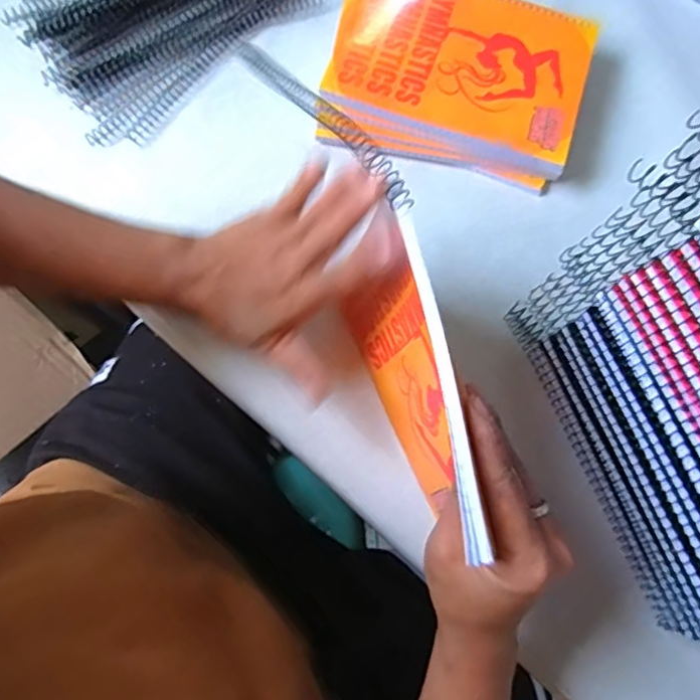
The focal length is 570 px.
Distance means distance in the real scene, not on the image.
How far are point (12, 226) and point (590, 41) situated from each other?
446 mm

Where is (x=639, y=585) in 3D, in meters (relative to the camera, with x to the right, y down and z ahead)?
(0.186, 0.149, 0.375)

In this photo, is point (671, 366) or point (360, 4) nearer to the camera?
point (671, 366)

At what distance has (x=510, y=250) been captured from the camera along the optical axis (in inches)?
17.09

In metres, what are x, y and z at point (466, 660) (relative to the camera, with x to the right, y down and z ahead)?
(0.059, 0.155, 0.302)

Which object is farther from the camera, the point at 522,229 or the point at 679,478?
the point at 522,229

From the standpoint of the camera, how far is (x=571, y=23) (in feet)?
1.472

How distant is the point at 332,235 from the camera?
1.033ft

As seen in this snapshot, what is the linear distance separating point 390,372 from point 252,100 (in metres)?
0.258

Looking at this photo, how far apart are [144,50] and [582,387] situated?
0.432 metres

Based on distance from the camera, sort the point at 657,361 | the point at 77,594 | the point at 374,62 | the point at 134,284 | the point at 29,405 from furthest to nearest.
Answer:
the point at 29,405
the point at 374,62
the point at 134,284
the point at 657,361
the point at 77,594

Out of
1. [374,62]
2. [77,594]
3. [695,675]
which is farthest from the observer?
[374,62]

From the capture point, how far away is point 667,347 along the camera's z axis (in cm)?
28.5

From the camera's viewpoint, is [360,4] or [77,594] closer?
[77,594]

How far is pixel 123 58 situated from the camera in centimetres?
46.0

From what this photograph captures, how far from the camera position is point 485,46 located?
44.1 cm

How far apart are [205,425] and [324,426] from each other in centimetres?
19.4

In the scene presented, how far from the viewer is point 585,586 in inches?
15.15

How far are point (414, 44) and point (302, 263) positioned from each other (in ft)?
0.765

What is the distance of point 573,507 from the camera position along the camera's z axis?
1.306 ft

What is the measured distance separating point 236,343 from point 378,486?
13.4cm

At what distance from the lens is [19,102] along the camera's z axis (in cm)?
45.5

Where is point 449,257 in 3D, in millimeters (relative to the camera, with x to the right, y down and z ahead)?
(76, -72, 430)
